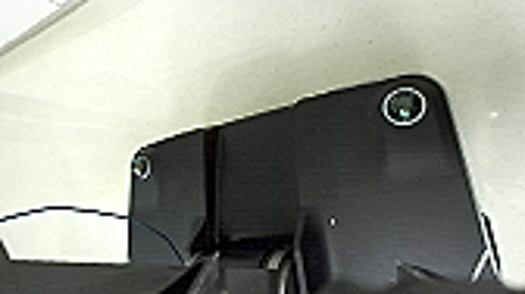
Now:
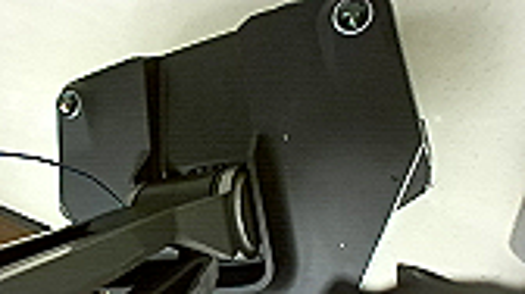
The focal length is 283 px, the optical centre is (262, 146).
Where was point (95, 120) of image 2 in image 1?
[161, 183]
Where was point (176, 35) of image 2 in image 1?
[234, 95]
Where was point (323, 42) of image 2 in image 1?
[374, 130]
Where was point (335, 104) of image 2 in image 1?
[387, 194]
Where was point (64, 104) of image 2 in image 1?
[136, 168]
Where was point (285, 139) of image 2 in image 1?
[332, 223]
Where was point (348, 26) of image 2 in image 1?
[399, 117]
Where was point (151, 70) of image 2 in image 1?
[211, 140]
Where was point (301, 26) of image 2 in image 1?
[352, 113]
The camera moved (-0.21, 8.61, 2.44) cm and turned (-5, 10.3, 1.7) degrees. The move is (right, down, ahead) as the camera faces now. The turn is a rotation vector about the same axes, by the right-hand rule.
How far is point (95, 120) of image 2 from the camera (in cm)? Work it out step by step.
Match in image 1: (161, 183)
Lens distortion: small
Without the rotation = (161, 183) rotated by (5, -10.3, -1.7) degrees = (101, 164)
Parallax in y = 164 − 120 = 44 px
Pixels from centre = 164 − 146 = 18 px
Depth = (focal length × move down − pixels from centre × move ahead) / parallax = (283 × 8.61 − 18 × 2.44) / 44 = (2436.63 − 43.92) / 44 = 2392.71 / 44 = 54.4 cm
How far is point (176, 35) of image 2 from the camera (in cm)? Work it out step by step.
Match in image 1: (234, 95)
Lens distortion: small
Without the rotation = (234, 95) rotated by (5, -10.3, -1.7) degrees = (178, 68)
Parallax in y = 68 − 35 = 33 px
Pixels from centre = 68 − 146 = -78 px
Depth = (focal length × move down − pixels from centre × move ahead) / parallax = (283 × 8.61 − (-78) × 2.44) / 33 = (2436.63 − (-190.32)) / 33 = 2626.95 / 33 = 79.6 cm
